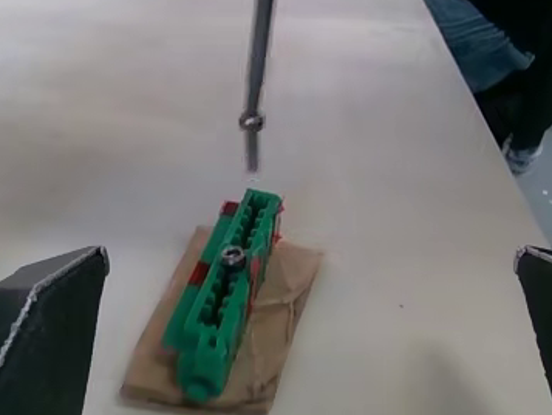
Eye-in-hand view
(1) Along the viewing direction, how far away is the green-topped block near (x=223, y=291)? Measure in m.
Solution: 0.115 m.
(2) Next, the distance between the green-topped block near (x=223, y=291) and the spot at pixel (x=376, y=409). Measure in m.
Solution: 0.035 m.
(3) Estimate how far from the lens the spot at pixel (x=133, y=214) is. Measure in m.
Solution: 0.149 m.
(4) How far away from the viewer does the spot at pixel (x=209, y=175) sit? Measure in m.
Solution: 0.165 m.
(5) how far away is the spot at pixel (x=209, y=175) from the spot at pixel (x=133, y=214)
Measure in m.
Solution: 0.025 m.
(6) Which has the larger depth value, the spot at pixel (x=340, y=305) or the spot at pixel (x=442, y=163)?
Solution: The spot at pixel (x=442, y=163).
